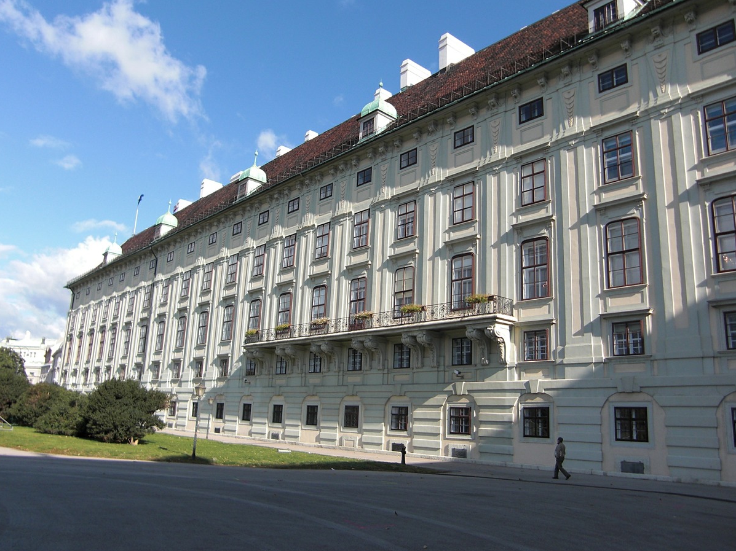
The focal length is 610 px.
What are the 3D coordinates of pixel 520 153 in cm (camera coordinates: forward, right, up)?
(2767, 692, 556)

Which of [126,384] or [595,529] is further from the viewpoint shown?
[126,384]

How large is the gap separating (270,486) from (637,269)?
52.3ft

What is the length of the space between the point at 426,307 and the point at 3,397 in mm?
32300

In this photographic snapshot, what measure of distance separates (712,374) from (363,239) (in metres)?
19.3

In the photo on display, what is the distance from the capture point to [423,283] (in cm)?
3038

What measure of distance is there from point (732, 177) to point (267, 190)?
29.2 m

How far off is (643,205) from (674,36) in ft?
22.1

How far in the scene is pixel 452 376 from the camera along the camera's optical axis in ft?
91.3

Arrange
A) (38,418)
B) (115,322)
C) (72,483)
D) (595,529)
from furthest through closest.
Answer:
1. (115,322)
2. (38,418)
3. (72,483)
4. (595,529)

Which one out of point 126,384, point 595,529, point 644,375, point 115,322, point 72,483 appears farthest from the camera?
point 115,322

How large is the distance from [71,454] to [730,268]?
2404 cm

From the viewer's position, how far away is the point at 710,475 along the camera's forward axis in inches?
772

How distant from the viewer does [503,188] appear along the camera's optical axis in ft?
91.9

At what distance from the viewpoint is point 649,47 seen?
2424 cm

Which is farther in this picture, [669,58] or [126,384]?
[126,384]

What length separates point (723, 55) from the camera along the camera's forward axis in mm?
22240

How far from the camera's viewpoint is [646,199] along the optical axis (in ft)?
75.9

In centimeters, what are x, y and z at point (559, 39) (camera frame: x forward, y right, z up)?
(2792, 878, 1081)

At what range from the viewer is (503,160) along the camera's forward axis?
2834cm

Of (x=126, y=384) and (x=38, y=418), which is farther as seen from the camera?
(x=38, y=418)

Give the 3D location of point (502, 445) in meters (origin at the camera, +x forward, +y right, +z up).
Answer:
(25.33, 5.59, -7.08)

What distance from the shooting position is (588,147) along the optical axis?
25.5 meters
